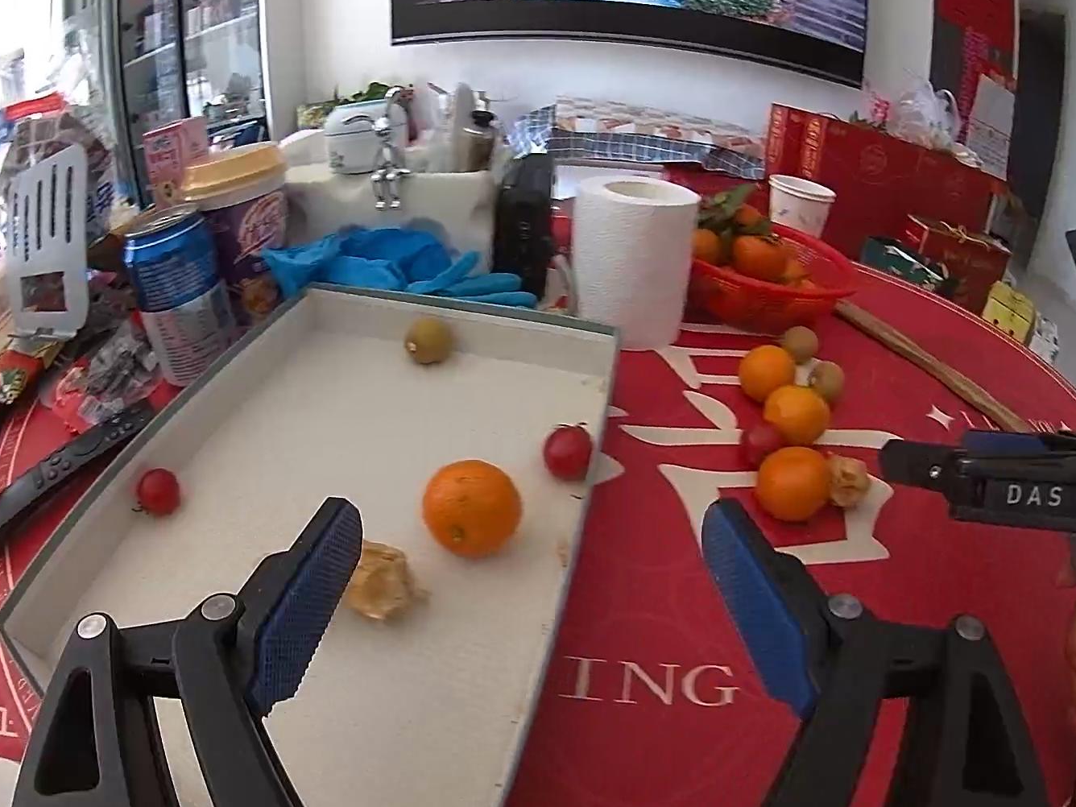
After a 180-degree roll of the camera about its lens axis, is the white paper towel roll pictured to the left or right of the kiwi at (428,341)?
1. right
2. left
2
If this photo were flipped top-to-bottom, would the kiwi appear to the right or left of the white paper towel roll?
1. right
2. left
2
